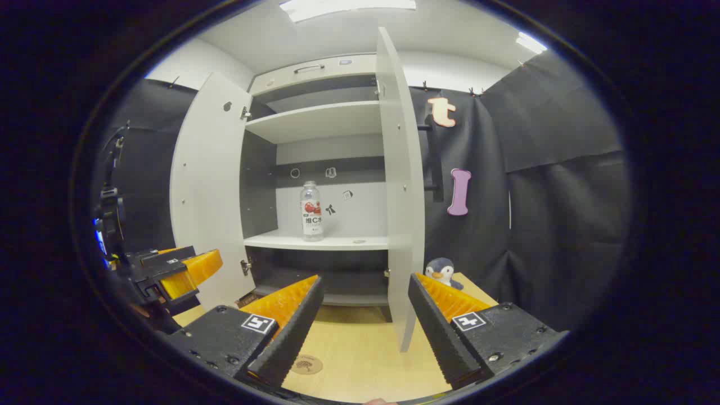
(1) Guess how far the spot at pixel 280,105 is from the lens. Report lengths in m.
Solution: 0.593 meters.
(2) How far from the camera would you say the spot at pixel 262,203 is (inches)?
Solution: 25.9 inches.
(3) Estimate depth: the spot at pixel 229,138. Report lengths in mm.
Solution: 416 millimeters.
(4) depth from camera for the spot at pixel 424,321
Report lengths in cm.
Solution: 9.1 centimeters.
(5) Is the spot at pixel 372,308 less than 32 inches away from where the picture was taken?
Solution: Yes.
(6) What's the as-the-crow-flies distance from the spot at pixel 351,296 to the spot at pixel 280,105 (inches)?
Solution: 34.6 inches.
